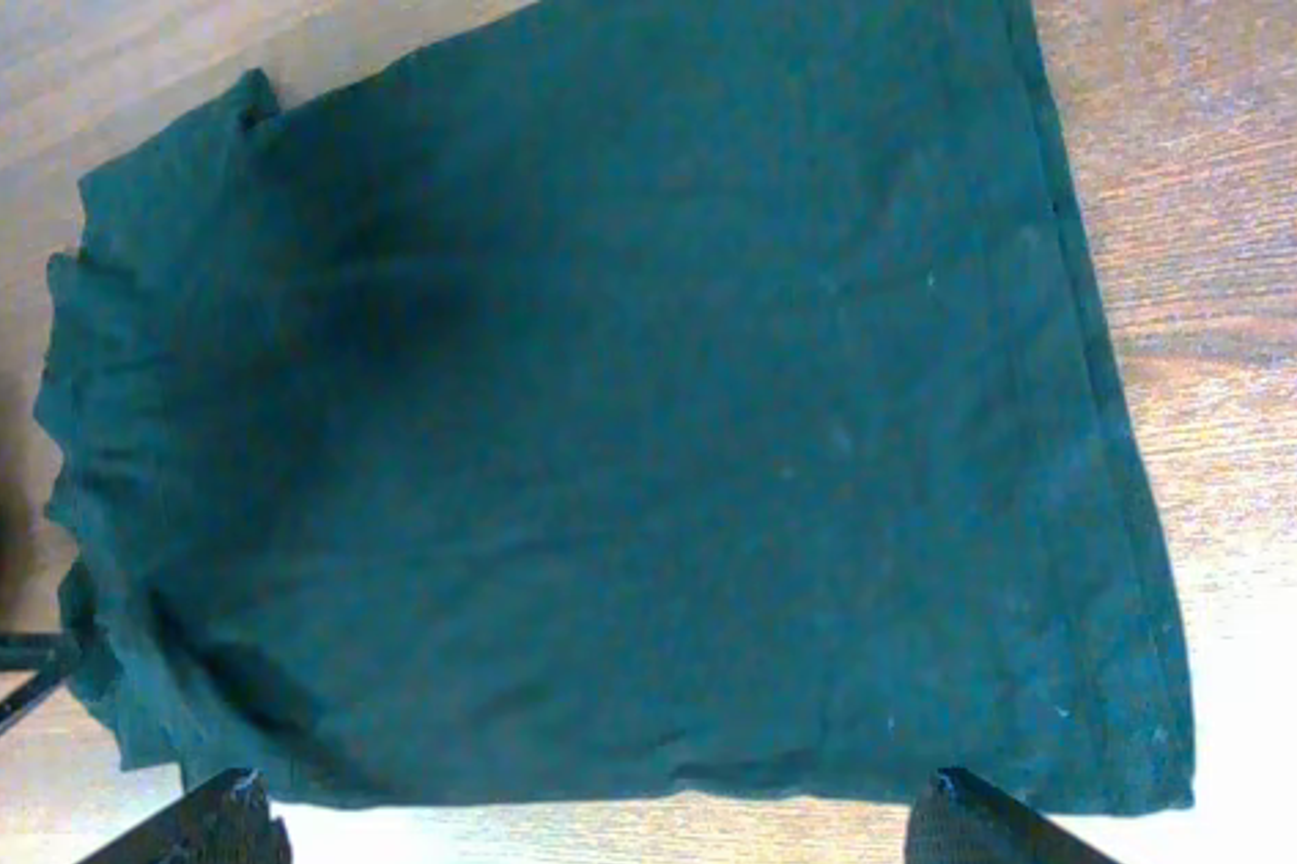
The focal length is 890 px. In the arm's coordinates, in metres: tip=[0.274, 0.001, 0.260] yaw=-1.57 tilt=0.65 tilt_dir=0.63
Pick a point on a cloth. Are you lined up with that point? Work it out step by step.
Cloth: at (601, 489)
Spot straight below the gripper: (880, 638)
Gap right in the image: about -0.117 m
Gap up in the image: about 0.061 m
Image right, in the arm's axes = (cos(yaw), sin(yaw)) = (cos(-1.57), sin(-1.57)) = (0.001, -1.000)
Image up, in the arm's axes = (-sin(yaw), cos(yaw)) = (1.000, 0.001)
Move = gap right * image right + gap up * image up = -0.117 * (0.001, -1.000) + 0.061 * (1.000, 0.001) = (0.061, 0.117) m
Goal = tip + move = (0.274, 0.001) + (0.061, 0.117) = (0.335, 0.118) m
Distance to move = sqrt(0.061^2 + 0.117^2) = 0.132 m
Lined up (within 0.02 m)? 0.132 >= 0.02, so no
